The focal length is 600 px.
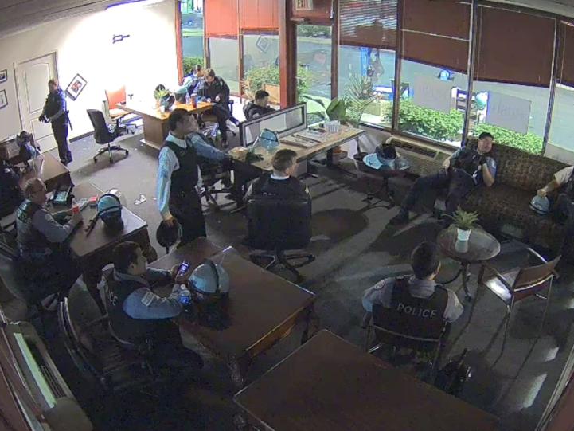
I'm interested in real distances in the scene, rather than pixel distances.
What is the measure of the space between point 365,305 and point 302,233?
4.56 ft

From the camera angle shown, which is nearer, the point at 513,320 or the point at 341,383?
the point at 341,383

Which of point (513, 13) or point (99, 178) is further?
point (99, 178)

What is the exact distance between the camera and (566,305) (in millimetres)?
5830

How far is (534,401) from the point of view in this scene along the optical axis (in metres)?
4.71

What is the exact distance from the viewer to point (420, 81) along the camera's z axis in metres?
8.39

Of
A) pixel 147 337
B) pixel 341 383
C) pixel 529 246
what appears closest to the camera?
pixel 341 383

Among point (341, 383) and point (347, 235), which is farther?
point (347, 235)

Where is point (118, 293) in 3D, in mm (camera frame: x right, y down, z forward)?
(-1134, 524, 4015)

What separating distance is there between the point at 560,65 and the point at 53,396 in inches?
245

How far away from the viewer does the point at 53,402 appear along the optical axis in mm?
3698

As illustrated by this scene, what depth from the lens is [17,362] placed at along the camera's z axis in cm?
331

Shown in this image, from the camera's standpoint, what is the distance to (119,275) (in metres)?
3.96

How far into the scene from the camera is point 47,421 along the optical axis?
3.20m

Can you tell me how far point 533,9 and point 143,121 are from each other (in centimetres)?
636

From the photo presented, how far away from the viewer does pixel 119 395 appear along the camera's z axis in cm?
473

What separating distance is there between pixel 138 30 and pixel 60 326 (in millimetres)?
8789

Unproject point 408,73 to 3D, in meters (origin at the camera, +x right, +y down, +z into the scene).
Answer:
(1.73, -2.01, 8.48)

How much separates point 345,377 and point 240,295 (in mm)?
1203

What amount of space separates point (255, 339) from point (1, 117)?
22.6 ft

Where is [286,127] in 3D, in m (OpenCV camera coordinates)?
(-0.01, -1.21, 8.20)

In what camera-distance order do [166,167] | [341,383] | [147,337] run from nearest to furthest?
[341,383]
[147,337]
[166,167]

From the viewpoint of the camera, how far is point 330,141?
7989 millimetres
